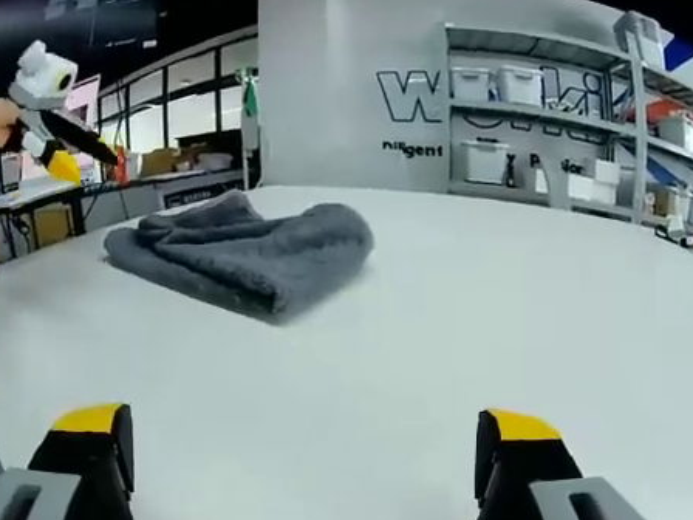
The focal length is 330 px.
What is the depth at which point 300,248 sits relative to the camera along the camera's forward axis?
34.4cm

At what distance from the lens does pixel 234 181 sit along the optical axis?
8.663ft

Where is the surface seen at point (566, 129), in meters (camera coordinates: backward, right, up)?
(-2.122, 1.893, 1.066)

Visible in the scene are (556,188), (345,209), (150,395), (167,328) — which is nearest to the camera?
(150,395)

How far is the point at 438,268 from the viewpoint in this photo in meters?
0.400

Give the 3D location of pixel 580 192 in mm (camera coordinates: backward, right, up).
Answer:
(-1899, 1734, 472)

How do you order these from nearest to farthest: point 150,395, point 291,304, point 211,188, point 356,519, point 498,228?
point 356,519, point 150,395, point 291,304, point 498,228, point 211,188

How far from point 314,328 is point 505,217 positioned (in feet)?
2.056

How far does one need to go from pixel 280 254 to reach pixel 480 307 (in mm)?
206

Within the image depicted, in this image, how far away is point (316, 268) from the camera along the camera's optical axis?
32.5 cm

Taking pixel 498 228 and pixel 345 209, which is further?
pixel 498 228

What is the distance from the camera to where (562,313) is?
0.277 m

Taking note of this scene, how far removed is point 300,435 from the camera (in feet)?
0.513

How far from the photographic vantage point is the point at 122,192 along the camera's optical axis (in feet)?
5.561

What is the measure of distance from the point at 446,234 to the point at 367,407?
0.434 metres

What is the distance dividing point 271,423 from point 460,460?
0.105 m

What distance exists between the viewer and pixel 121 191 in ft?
5.514

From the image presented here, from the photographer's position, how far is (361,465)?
138 mm

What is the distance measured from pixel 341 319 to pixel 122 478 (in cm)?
22.9

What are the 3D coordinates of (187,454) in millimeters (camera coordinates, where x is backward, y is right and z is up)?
(-133, -79, -103)

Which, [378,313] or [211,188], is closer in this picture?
[378,313]

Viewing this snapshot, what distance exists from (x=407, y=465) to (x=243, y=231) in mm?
343

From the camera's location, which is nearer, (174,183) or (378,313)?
(378,313)
